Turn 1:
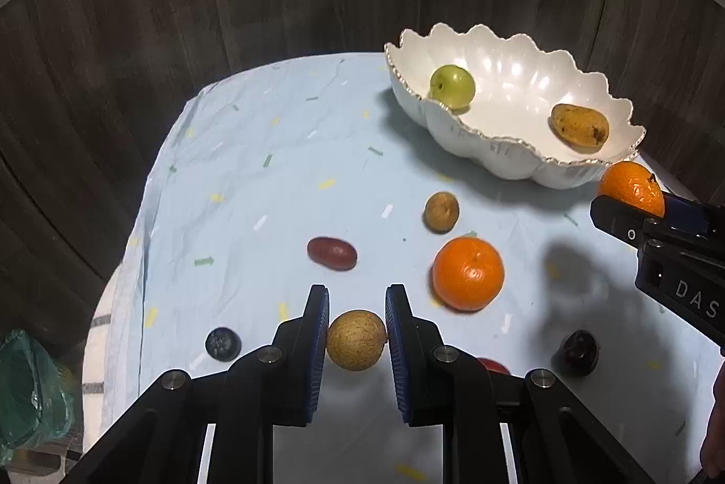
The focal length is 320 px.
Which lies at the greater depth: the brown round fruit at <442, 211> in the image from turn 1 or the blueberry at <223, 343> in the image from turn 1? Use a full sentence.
Of the brown round fruit at <442, 211> in the image from turn 1 and the blueberry at <223, 343> in the image from turn 1, the one with the larger depth is the brown round fruit.
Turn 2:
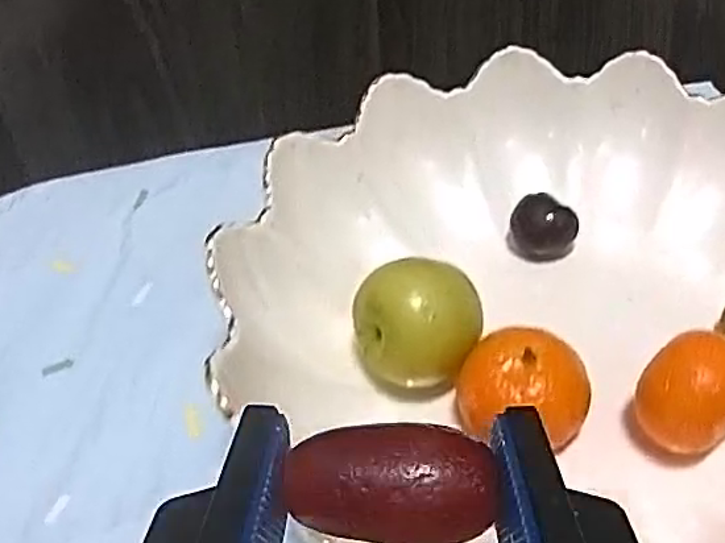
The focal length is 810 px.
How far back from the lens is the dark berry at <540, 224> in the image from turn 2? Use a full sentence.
The estimated depth of the dark berry at <540, 224> in the image from turn 2 from the camera is 34.9 cm.
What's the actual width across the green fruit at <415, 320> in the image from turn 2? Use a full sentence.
The breadth of the green fruit at <415, 320> in the image from turn 2 is about 4.7 cm.
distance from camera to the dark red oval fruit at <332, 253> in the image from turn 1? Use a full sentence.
The dark red oval fruit at <332, 253> in the image from turn 1 has a depth from the camera of 20.3 cm.
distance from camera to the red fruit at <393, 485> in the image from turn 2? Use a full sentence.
Seen from the camera, the red fruit at <393, 485> in the image from turn 2 lies at a depth of 10.8 cm.
